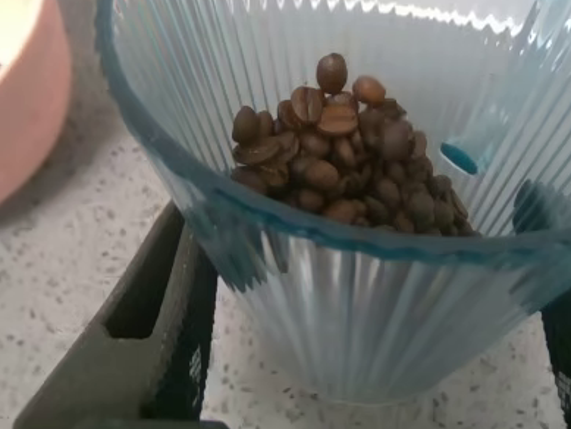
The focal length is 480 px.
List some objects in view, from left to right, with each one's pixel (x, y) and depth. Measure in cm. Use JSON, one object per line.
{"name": "brown coffee bean", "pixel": [245, 131], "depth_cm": 11.9}
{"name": "brown coffee bean", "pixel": [264, 150], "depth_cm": 11.7}
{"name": "brown coffee bean", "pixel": [307, 102], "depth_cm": 12.0}
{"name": "brown coffee bean", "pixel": [308, 200], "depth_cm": 11.3}
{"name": "brown coffee bean", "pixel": [313, 144], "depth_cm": 11.8}
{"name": "brown coffee bean", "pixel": [322, 175], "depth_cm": 11.4}
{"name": "brown coffee bean", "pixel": [336, 121], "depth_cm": 11.9}
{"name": "brown coffee bean", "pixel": [342, 147], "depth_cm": 11.8}
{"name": "brown coffee bean", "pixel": [386, 191], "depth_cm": 12.0}
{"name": "brown coffee bean", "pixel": [395, 135], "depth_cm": 11.9}

